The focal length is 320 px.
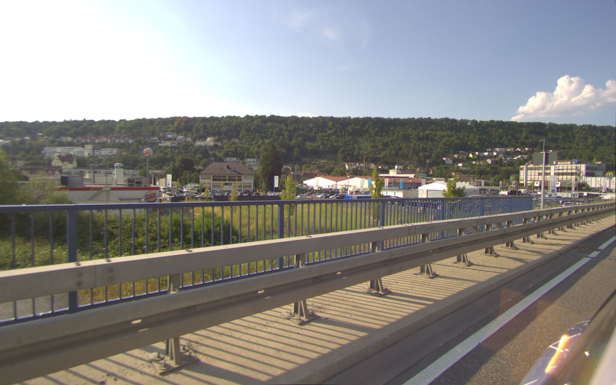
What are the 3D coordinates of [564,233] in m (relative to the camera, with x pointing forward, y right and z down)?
(10.25, 8.38, 1.39)

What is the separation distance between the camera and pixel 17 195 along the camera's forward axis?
24.7m

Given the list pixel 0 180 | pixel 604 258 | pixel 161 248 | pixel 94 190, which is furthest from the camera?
pixel 94 190

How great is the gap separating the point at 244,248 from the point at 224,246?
1.39m

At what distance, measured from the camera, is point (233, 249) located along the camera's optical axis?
70.1 ft

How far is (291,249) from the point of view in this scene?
22444mm

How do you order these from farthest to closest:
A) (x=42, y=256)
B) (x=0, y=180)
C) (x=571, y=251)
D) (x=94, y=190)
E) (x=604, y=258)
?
(x=94, y=190)
(x=0, y=180)
(x=42, y=256)
(x=571, y=251)
(x=604, y=258)

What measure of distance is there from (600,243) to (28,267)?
21112 millimetres

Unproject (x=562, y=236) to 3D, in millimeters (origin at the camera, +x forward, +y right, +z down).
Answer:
(9672, 7847, 1392)

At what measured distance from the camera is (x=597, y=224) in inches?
540

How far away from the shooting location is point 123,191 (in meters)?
47.7

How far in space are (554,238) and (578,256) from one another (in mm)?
2168

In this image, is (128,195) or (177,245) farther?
(128,195)

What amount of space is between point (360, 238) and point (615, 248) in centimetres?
1734

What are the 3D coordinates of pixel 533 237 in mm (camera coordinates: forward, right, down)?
(8928, 6423, 1306)

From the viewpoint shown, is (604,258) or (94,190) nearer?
(604,258)

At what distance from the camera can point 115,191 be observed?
155 feet

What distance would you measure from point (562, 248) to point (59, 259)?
19.5 m

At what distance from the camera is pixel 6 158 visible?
25.5 metres

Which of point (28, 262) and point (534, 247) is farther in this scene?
point (28, 262)

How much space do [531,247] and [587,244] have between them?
8.61 feet

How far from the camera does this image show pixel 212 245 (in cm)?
2207

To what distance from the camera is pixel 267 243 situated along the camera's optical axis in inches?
830
